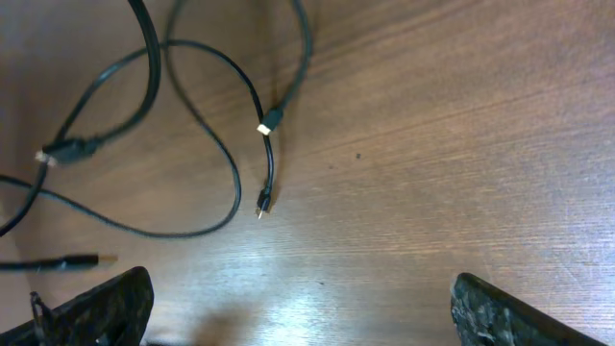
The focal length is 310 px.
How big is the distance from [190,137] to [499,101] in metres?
0.328

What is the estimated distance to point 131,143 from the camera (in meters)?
0.456

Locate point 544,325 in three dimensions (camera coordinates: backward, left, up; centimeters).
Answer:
(-6.3, -4.9, -3.1)

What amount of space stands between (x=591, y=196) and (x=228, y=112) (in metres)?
0.324

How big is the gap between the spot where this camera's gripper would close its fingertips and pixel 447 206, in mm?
195

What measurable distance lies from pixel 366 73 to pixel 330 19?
0.059 meters

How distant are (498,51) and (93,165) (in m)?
0.584

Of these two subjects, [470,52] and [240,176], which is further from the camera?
[240,176]

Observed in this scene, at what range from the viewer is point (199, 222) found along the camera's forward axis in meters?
0.410

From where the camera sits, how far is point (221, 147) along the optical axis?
1.196 ft

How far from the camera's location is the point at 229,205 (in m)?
0.376

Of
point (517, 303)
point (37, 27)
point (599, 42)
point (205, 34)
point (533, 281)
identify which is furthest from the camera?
point (37, 27)

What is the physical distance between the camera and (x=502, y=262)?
0.784 ft

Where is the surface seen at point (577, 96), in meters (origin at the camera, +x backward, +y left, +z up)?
(-0.200, -0.176, 0.049)

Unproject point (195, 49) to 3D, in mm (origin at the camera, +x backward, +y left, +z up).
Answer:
(-359, 126, 142)

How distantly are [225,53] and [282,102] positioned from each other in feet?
0.302

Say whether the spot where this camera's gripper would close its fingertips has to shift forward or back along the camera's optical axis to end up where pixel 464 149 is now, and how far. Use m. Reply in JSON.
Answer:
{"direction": "forward", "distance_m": 0.143}

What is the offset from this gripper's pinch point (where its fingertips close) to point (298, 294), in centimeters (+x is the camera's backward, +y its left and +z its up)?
(-25.3, 0.7, -10.2)

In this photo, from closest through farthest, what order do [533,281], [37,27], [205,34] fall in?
[533,281]
[205,34]
[37,27]

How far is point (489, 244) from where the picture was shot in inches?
9.50

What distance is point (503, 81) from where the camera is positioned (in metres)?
0.218

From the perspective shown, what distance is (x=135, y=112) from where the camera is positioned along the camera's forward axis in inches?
17.30

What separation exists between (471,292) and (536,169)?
0.180 meters

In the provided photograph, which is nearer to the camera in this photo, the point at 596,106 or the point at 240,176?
the point at 596,106

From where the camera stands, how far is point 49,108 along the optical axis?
0.567m

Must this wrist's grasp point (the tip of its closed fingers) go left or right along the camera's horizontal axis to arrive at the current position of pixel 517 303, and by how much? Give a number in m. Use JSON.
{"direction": "right", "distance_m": 0.050}
